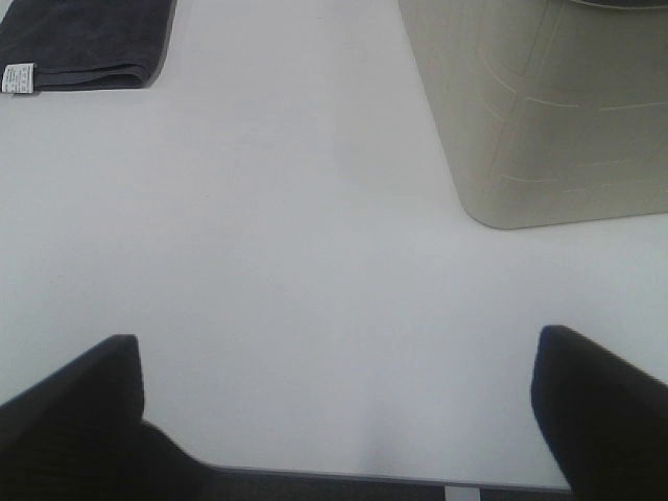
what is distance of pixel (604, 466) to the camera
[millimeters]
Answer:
I'd say 95 mm.
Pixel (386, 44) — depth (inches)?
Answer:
20.6 in.
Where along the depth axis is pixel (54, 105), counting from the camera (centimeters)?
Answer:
Close to 48.5 cm.
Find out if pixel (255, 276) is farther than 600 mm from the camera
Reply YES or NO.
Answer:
NO
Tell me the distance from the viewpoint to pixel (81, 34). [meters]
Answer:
0.526 m, roughly.
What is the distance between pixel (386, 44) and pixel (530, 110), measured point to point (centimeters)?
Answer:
Somewhere around 27.8 cm.
